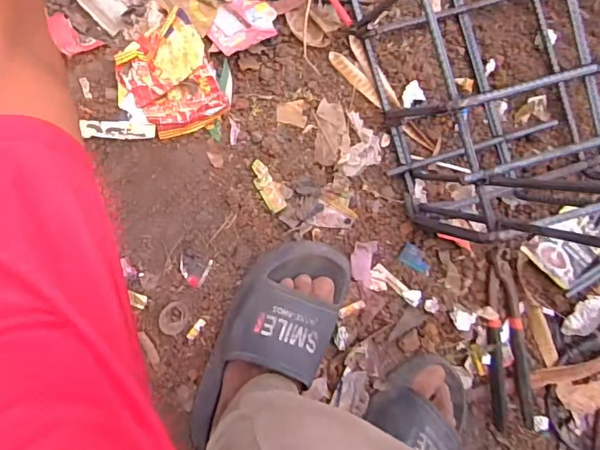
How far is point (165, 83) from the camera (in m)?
0.530
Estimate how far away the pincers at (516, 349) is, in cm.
63.0
